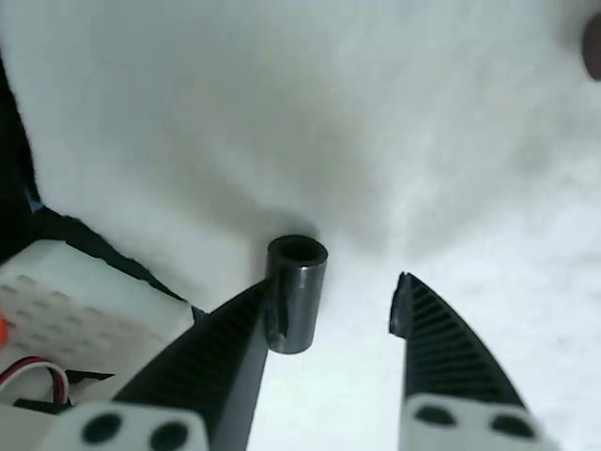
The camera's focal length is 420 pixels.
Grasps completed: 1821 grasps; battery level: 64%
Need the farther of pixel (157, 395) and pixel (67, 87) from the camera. Pixel (67, 87)
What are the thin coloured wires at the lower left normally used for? Carrying power or signals
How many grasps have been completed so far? 1821 grasps have been completed.
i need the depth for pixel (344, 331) 15.0 centimetres
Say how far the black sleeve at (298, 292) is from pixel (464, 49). 7.5 centimetres
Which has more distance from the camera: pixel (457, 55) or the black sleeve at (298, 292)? The black sleeve at (298, 292)
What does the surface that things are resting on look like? A plain, whitish surface
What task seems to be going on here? Picking up a black tube
